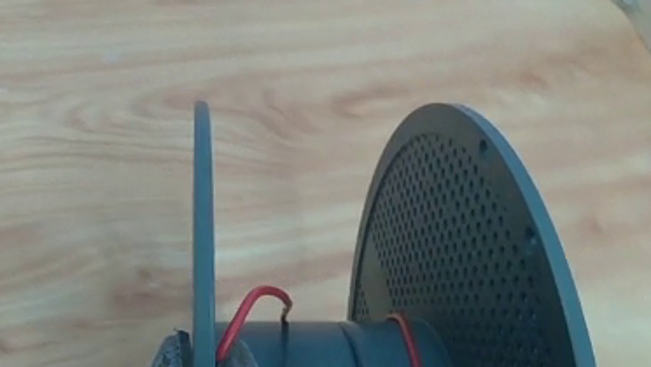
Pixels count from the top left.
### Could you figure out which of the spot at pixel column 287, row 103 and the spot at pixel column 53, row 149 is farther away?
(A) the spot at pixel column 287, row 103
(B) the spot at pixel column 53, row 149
(A)

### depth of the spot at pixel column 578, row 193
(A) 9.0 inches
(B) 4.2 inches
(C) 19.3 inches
(C)

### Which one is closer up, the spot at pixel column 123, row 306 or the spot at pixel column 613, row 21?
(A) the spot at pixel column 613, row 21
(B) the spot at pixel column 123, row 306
(B)

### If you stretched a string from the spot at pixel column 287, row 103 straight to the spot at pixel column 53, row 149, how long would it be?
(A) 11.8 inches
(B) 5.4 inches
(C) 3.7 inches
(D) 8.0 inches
(B)

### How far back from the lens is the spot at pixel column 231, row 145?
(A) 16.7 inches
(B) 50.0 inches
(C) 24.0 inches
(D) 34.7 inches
(A)

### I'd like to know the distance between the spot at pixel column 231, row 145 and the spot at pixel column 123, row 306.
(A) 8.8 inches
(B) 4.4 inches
(B)

